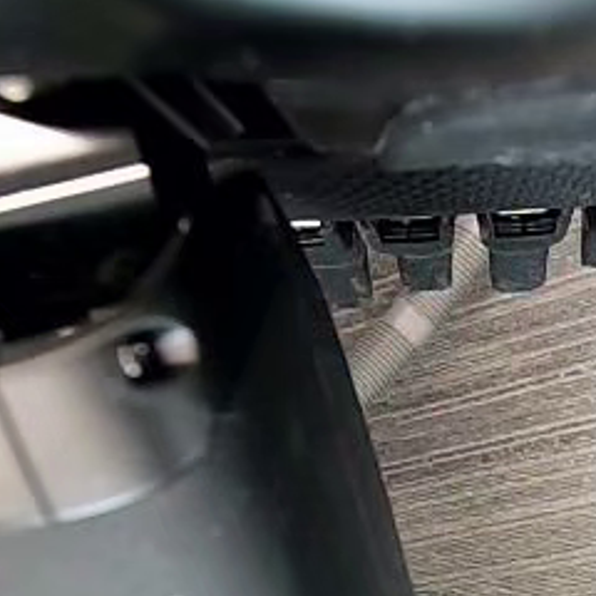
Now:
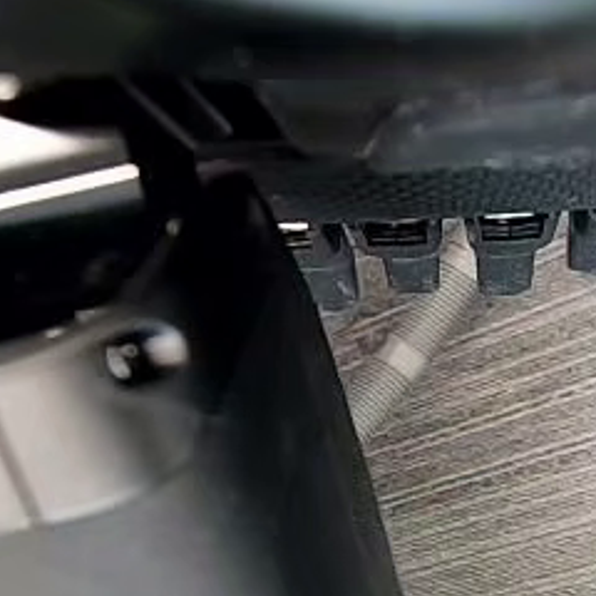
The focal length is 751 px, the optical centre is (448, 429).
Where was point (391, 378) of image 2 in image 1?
[395, 342]
